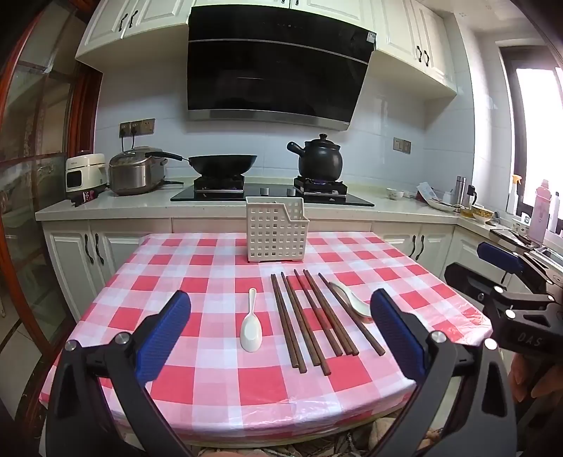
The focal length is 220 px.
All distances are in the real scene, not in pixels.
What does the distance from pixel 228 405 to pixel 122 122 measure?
149.1cm

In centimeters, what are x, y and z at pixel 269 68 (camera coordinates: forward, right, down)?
(83.1, -5.5, -78.8)

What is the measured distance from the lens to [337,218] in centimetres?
75.0

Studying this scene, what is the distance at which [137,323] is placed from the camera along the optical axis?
27.6cm

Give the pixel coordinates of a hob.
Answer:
(271,193)

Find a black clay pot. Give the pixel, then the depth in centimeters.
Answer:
(318,158), 90.8 centimeters

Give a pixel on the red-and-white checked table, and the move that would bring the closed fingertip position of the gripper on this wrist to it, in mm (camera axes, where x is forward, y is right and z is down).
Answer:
(197, 260), offset (379, -206, 38)

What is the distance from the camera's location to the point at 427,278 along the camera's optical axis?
1.534 feet

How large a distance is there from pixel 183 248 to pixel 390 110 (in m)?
1.527

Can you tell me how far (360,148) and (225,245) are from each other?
1128 millimetres

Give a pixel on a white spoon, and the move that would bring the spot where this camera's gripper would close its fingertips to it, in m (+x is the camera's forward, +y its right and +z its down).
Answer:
(251, 327), offset (0.161, -0.043, 0.105)

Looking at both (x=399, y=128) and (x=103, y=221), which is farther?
(x=399, y=128)

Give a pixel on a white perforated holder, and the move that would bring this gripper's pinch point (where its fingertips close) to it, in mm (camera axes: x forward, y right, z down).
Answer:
(276, 230), offset (373, -9, -36)

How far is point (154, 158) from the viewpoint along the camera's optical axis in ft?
2.766

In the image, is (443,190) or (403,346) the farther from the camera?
(443,190)

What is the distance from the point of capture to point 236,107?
0.977 metres

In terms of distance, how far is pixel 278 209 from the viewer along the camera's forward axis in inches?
19.15

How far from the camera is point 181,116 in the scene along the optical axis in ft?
3.407

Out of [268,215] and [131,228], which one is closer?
[268,215]

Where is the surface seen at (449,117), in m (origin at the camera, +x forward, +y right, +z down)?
(1.009, 1.178, -0.793)

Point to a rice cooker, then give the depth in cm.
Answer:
[135,172], 77.6 cm

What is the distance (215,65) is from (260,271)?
970 millimetres

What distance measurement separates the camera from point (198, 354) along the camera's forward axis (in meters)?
0.249
